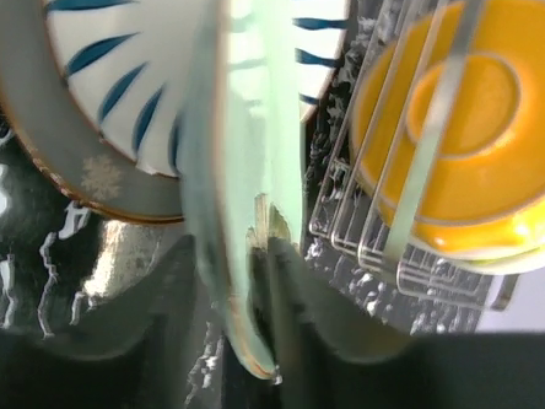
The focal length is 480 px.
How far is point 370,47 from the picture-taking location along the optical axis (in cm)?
43.5

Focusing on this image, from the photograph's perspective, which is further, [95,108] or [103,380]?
[95,108]

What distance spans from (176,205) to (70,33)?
0.11 metres

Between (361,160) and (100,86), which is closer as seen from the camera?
(100,86)

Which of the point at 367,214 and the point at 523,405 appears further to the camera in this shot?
the point at 367,214

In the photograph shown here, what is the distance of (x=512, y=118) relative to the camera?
30.9 cm

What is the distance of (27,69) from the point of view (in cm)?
19.7

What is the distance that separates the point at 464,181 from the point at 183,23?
20.4 centimetres

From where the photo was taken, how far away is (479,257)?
33.6cm

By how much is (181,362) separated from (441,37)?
1.063 feet

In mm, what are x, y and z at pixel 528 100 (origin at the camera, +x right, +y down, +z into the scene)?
(161, -66, 307)

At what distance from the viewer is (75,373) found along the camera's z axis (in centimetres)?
4.4

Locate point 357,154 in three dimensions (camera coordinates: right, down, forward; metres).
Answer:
(0.065, -0.039, 0.374)

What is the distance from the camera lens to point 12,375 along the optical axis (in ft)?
0.11

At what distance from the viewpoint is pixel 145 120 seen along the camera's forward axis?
0.25 m

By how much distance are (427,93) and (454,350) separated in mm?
340

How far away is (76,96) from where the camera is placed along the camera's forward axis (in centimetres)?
22.0

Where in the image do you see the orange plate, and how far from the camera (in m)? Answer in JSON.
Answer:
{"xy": [485, 117], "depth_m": 0.321}
